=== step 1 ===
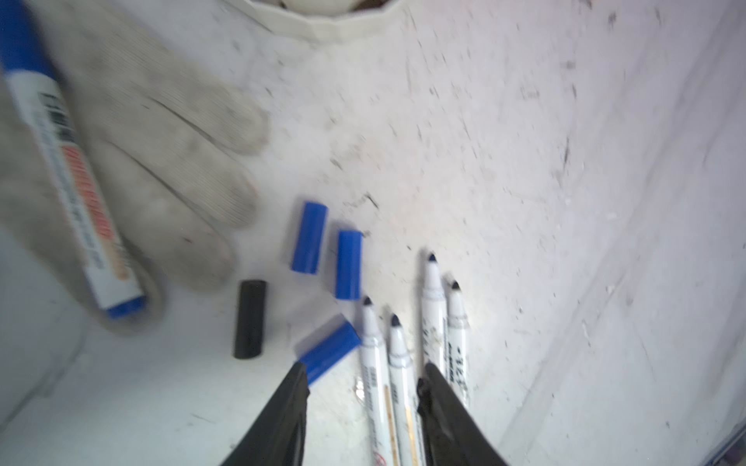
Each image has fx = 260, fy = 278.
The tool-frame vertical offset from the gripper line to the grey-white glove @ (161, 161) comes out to 58 mm up.
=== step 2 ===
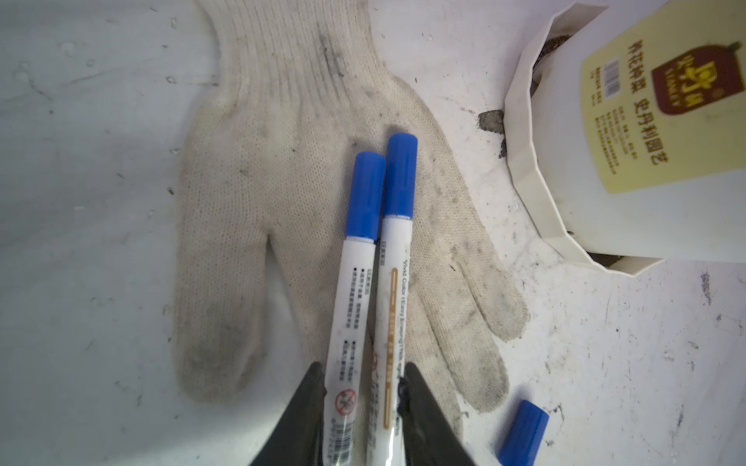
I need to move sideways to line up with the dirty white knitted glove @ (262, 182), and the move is 40 mm left.
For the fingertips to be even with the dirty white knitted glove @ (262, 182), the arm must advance 41 mm.
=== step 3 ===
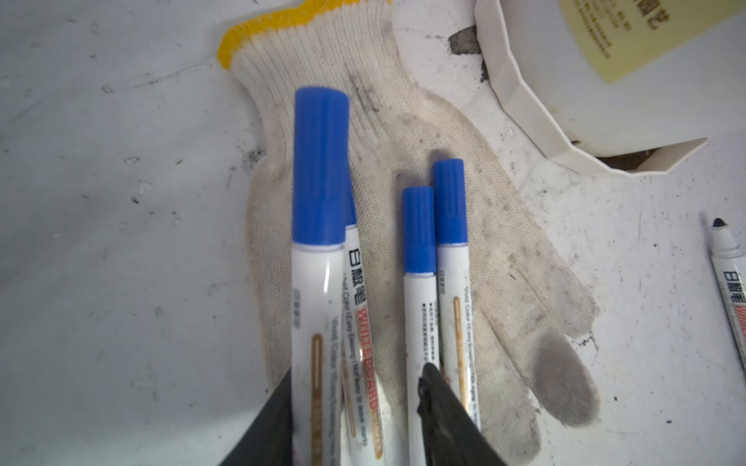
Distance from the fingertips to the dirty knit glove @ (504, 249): 90 mm.
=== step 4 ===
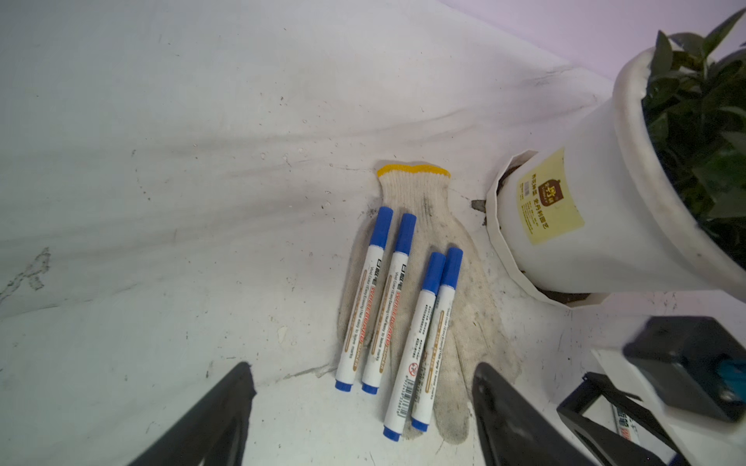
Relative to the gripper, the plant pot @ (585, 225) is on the right.
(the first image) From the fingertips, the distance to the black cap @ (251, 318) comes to 66 mm.
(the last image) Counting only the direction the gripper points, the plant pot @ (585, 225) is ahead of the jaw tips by 102 mm.
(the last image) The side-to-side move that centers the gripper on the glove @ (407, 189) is 43 mm right.
